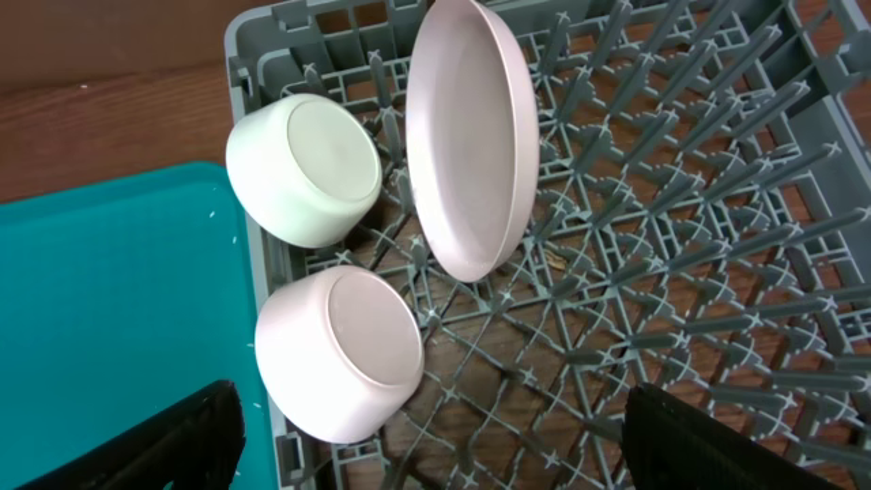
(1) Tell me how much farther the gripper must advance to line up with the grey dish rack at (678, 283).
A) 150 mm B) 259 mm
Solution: B
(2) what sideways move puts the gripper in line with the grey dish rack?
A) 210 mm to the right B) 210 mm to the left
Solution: A
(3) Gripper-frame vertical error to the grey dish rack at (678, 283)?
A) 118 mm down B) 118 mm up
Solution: A
